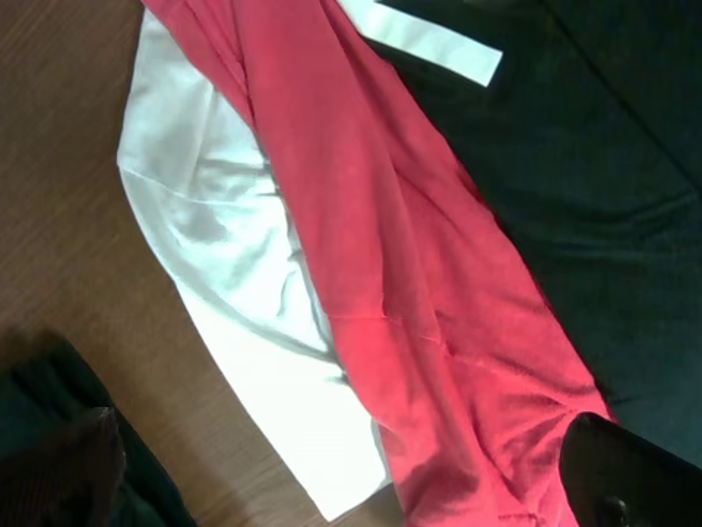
Operator: How much more distant than the surface at (653, 116) is the surface at (183, 425)? A rough figure will do.
Robot: around 6 centimeters
Operator: How much more distant than the surface at (626, 467) is the surface at (601, 152)? A rough figure will do.
Robot: around 13 centimeters
Operator: Where along the depth axis is the surface at (208, 163), counting from the camera? A rough figure will do.
Robot: around 23 centimeters
